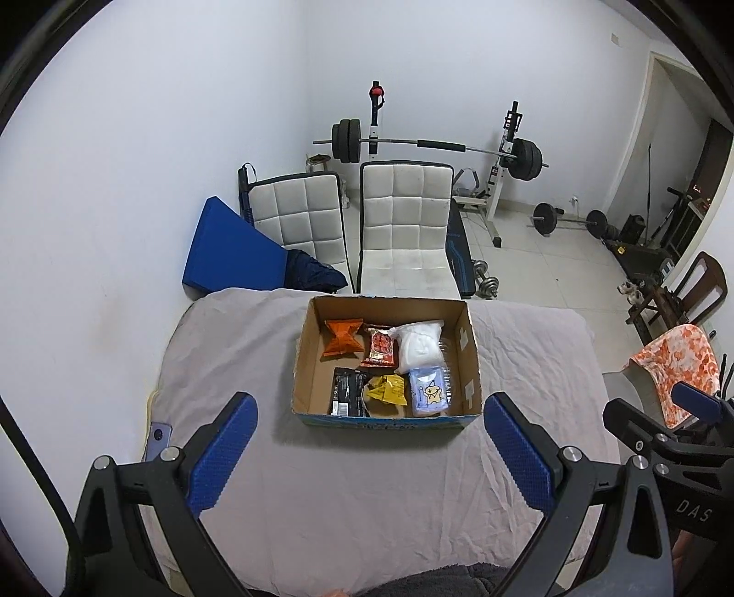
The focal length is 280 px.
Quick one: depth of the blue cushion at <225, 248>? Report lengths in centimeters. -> ~78.1 cm
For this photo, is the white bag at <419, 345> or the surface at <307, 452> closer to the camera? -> the surface at <307, 452>
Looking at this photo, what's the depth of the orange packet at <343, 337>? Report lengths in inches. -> ~23.1 in
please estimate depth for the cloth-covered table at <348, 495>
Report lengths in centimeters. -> ~43.8 cm
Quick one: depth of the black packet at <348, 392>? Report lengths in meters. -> ~0.548 m
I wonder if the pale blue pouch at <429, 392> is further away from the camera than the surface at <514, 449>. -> yes
